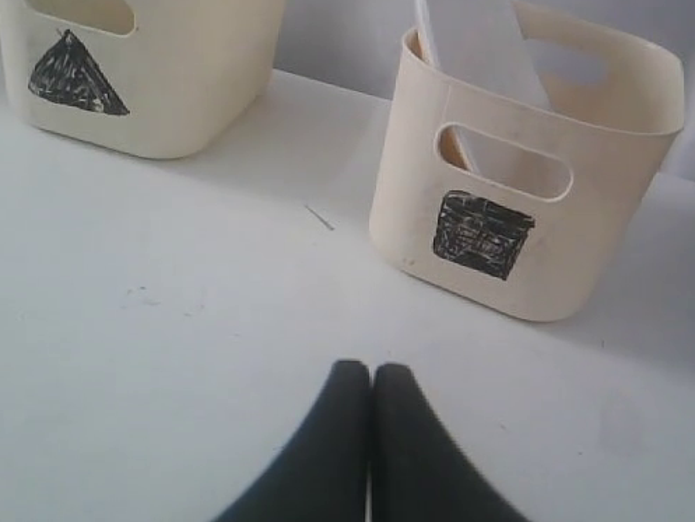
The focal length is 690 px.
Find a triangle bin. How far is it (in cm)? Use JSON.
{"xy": [136, 28], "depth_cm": 45.7}
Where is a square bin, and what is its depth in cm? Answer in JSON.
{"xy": [527, 184], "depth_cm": 43.5}
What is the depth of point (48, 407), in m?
0.315
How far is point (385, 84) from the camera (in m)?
0.812
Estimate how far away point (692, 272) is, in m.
0.562
